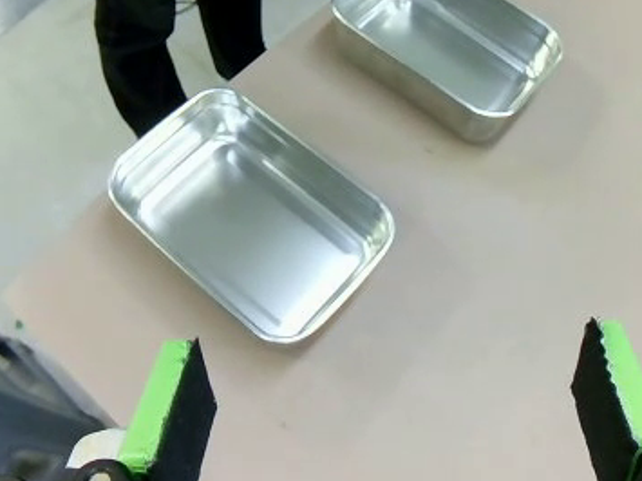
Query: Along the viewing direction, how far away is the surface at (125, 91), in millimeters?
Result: ~1256 mm
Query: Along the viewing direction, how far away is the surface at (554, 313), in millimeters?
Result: ~486 mm
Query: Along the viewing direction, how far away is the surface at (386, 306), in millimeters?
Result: ~484 mm
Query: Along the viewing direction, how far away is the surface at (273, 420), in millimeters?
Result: ~446 mm
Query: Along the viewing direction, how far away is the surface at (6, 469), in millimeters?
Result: ~925 mm
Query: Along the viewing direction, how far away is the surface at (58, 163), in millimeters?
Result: ~1552 mm
